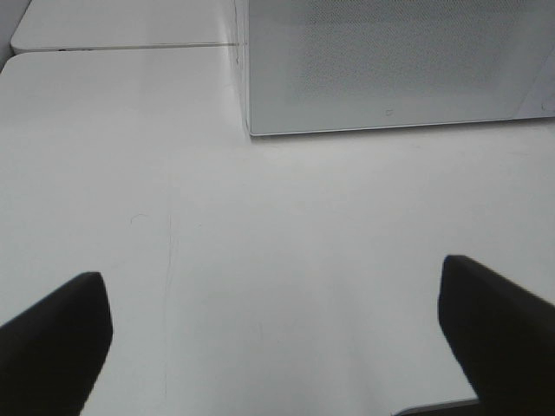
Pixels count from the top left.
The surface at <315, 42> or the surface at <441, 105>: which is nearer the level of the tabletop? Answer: surface at <441, 105>
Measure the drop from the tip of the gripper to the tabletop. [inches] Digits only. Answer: 10.2
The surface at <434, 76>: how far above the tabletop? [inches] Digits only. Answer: 3.4
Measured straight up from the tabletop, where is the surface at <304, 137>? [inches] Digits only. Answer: 0.0
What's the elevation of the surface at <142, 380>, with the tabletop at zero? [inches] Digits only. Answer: 0.0
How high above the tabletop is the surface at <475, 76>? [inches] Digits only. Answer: 3.2
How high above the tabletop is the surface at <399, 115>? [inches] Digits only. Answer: 1.2
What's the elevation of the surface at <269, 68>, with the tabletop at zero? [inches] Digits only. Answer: 4.5
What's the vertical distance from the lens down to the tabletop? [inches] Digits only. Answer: 14.6
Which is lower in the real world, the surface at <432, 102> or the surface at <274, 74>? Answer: surface at <432, 102>
